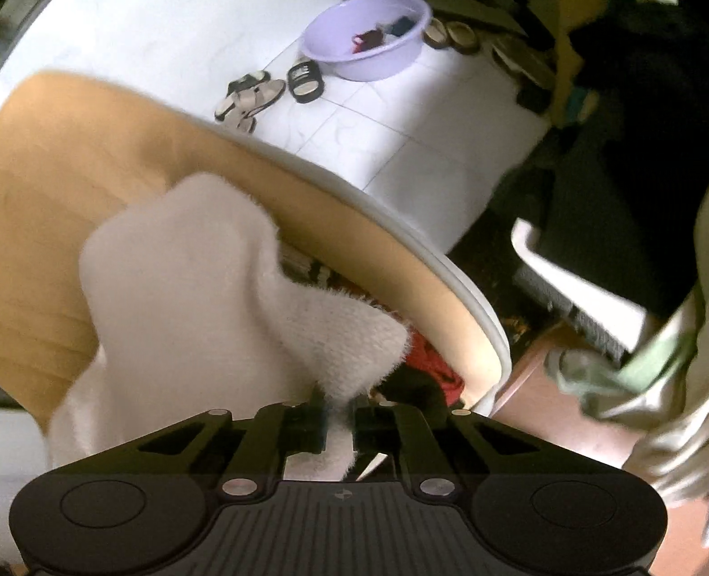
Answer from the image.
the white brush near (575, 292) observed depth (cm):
25.4
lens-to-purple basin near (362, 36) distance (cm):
113.2
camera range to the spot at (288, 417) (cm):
9.0
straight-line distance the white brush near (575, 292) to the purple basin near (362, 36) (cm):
138.1
